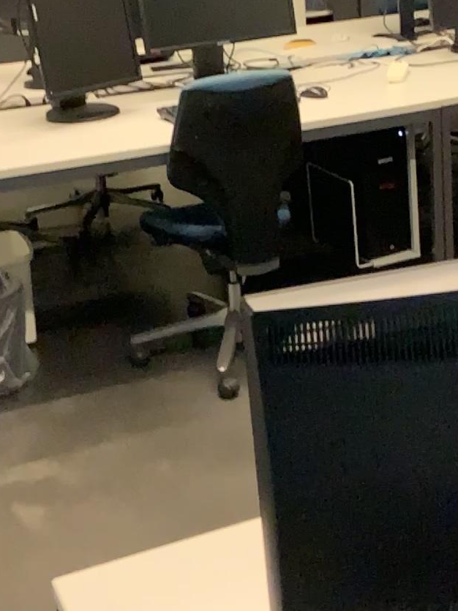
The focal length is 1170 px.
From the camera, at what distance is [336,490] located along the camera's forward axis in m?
0.94

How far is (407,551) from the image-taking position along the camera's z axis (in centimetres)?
97

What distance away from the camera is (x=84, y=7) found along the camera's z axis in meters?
3.66

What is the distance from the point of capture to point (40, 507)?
297cm

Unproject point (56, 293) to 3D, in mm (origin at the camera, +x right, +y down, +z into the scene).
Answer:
(-600, -46, 4113)

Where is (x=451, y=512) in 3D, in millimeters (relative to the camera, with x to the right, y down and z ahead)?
(178, 163, 951)

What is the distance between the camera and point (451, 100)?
372 cm

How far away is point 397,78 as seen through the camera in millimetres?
3989

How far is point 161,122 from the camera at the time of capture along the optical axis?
3594 mm

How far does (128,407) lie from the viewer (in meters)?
3.46

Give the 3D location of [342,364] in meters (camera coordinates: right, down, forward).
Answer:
(0.09, 0.04, 0.90)

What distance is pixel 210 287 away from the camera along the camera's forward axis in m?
3.85
